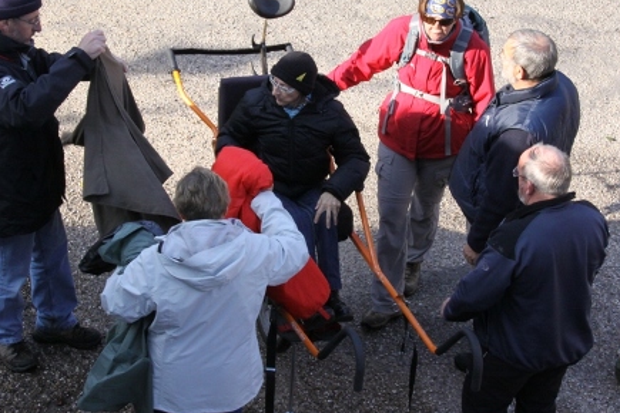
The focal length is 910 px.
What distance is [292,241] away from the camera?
3.40 meters

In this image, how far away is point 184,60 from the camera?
7.68 m

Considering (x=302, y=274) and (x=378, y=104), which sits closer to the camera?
(x=302, y=274)

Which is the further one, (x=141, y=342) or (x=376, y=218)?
(x=376, y=218)

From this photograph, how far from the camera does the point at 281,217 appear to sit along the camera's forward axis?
3541 millimetres

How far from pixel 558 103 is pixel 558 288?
1.01 metres

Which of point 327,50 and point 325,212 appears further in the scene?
point 327,50

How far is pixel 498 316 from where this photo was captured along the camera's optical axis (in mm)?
3626

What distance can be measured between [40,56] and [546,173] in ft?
7.63

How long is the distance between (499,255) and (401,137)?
4.76ft

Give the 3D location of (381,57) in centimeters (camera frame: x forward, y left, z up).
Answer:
(480, -38, 79)

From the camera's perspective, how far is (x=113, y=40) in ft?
25.7

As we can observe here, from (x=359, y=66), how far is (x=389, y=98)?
244mm

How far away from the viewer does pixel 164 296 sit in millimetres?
3108

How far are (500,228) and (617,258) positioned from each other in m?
2.52

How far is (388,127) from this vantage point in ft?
15.8

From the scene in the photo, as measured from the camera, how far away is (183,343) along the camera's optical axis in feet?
10.6

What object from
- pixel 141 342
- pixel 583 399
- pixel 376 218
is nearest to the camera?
pixel 141 342

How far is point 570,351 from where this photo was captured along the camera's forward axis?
3.58 meters

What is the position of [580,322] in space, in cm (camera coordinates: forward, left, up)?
(357, -106, -46)

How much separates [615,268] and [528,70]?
213 cm

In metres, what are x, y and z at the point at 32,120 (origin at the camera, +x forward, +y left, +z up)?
(3.77, 1.14, 0.35)

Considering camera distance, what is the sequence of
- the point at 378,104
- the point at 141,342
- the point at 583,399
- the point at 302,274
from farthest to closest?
the point at 378,104, the point at 583,399, the point at 302,274, the point at 141,342
